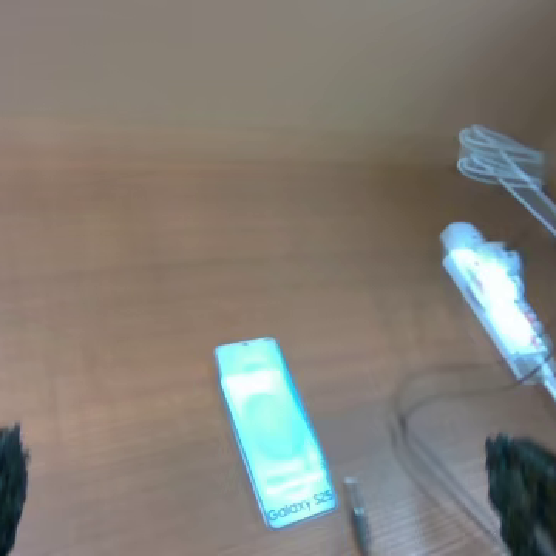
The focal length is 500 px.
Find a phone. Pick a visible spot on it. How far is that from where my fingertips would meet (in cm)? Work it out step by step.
Where the fingertips would meet: pixel (263, 456), depth ≈ 9.5 cm
Phone: pixel (272, 425), depth ≈ 46.4 cm
Forward = object depth − fingertip depth = 46.4 − 9.5 = 36.9 cm
Right of the fingertips ≈ 0.5 cm
Down from the fingertips ≈ 10.1 cm
Distance = √(forward² + right² + down²) = √(36.9² + 0.5² + 10.1²) = 38.3 cm
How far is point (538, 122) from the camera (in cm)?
92.6
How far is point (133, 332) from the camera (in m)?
0.481
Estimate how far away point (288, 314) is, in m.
0.556
